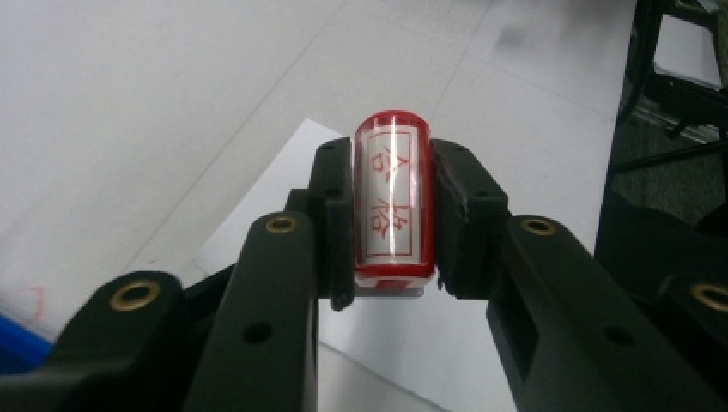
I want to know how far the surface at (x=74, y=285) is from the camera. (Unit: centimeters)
15.8 cm.

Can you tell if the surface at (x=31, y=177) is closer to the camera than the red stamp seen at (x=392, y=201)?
No.

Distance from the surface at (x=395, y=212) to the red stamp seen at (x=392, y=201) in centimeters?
0.3 cm.

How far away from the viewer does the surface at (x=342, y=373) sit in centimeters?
15.4 cm.

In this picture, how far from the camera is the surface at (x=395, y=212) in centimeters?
10.0 cm.

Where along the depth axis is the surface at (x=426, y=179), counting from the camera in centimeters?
10.4 cm.

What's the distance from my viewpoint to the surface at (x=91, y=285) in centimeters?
15.9 cm.

